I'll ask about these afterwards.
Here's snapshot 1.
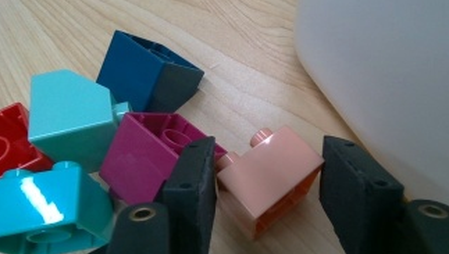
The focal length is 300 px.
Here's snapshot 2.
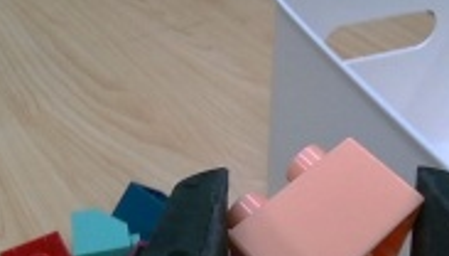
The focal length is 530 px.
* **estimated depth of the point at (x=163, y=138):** 39.7 cm
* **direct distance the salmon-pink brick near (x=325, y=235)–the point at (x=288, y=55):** 16.0 cm
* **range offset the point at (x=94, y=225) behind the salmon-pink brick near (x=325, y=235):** 19.9 cm
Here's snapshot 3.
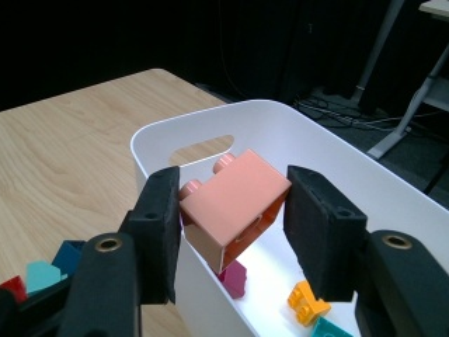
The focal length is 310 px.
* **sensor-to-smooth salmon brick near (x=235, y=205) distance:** 9.3 cm
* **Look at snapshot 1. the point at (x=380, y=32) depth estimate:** 9.2 cm
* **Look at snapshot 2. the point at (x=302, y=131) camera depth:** 25.0 cm
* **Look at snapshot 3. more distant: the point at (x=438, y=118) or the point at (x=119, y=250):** The point at (x=438, y=118)
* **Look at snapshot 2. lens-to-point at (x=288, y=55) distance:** 24.2 cm
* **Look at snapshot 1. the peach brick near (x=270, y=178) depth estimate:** 8.5 cm
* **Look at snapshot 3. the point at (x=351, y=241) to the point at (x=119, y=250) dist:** 5.4 cm
